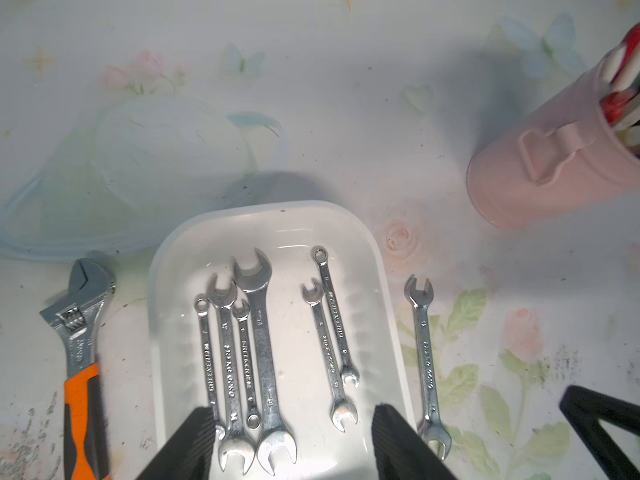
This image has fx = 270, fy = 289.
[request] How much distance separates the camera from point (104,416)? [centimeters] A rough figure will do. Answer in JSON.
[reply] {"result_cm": 19}
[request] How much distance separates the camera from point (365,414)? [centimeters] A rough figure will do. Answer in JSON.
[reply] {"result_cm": 24}
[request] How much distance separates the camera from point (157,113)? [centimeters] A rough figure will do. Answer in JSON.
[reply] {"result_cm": 25}
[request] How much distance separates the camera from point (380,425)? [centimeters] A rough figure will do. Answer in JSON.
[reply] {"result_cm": 8}
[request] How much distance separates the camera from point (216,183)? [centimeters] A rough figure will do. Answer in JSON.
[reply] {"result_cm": 25}
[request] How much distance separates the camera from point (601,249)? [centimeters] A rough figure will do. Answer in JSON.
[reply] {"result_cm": 33}
